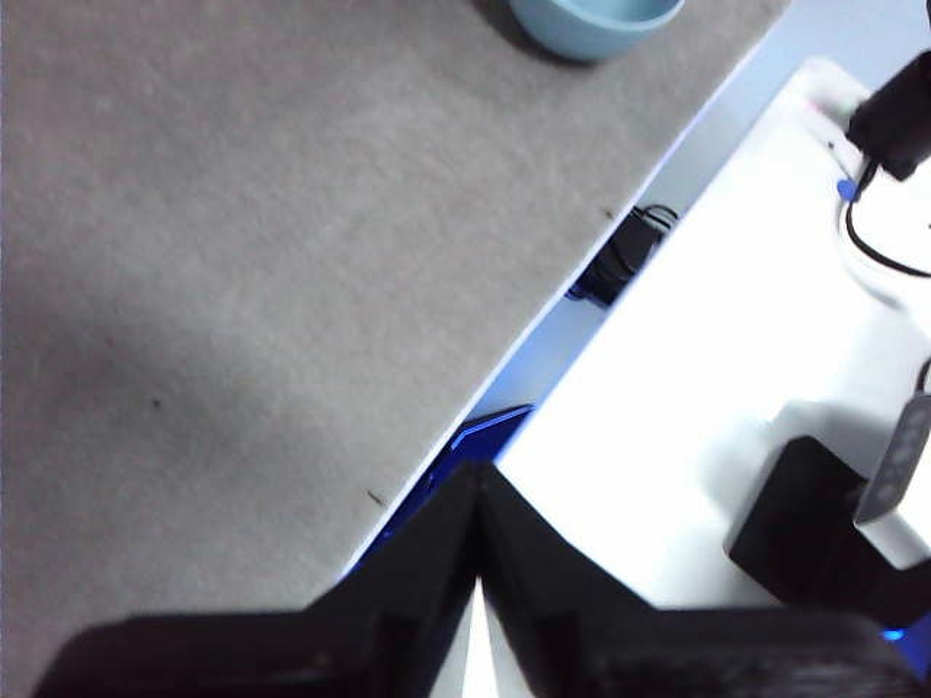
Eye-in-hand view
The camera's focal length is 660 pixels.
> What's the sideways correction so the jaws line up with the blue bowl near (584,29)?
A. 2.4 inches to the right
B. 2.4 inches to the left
A
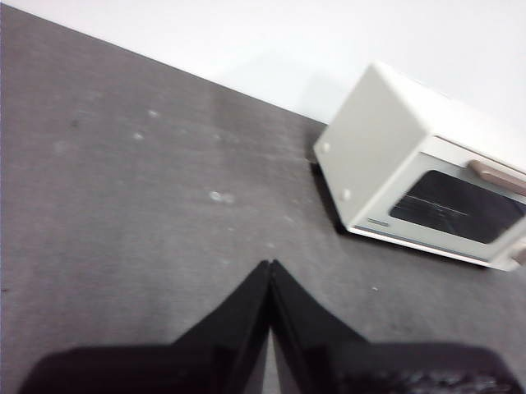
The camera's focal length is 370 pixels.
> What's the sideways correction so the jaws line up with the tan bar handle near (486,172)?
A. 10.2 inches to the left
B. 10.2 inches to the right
B
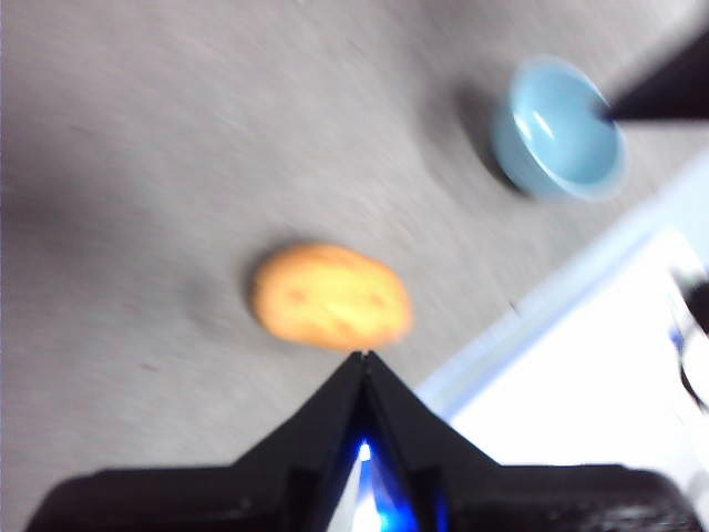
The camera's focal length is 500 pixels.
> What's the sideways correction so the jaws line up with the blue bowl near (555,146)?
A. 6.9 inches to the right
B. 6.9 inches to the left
A
